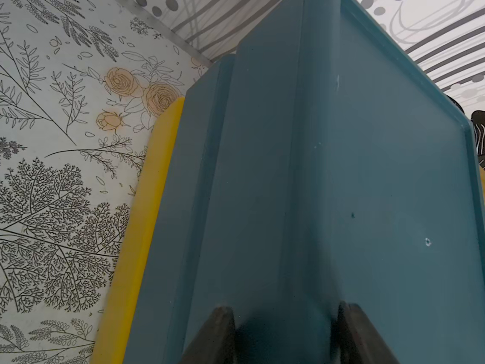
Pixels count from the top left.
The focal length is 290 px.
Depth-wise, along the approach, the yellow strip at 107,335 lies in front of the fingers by 6.7cm.
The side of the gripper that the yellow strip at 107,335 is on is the left.
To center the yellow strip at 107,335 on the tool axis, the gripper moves 12.6cm to the left and 11.4cm down.
